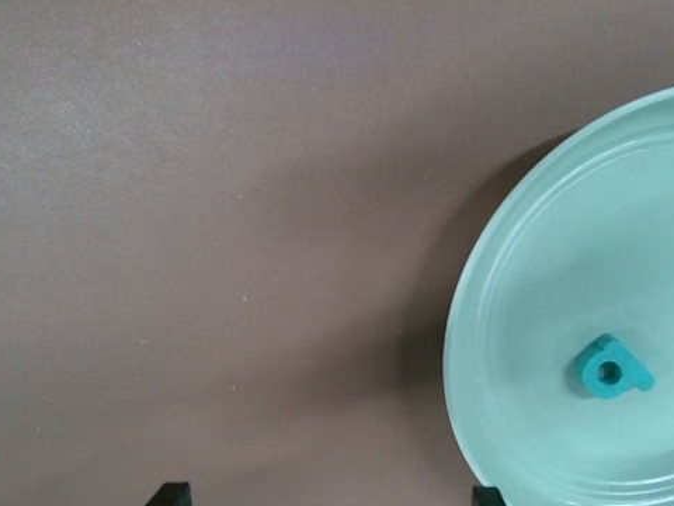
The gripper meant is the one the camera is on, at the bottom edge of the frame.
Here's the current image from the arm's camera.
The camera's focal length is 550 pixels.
What's the move from fingertips to the plate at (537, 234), per gripper axis in cm? Return JSON. Use signs: + is left and up and forward.
=> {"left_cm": -7.7, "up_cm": 8.2, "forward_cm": 6.0}
